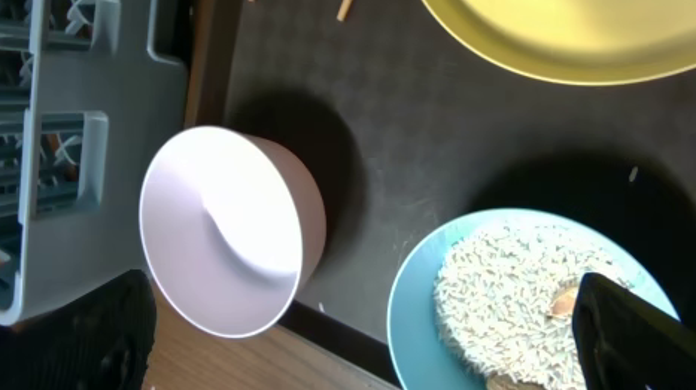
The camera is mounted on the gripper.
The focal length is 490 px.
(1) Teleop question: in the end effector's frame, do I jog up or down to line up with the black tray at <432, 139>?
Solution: down
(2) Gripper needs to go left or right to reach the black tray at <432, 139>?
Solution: right
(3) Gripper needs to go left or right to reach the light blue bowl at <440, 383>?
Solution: right
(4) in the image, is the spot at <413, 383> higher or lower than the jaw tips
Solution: lower
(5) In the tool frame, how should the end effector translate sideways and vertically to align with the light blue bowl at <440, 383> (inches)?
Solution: right 1.5in, then down 5.3in
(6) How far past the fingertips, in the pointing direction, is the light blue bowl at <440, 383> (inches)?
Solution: 3.6in
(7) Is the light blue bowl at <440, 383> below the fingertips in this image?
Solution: yes
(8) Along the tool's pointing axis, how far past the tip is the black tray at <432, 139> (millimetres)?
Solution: 162mm
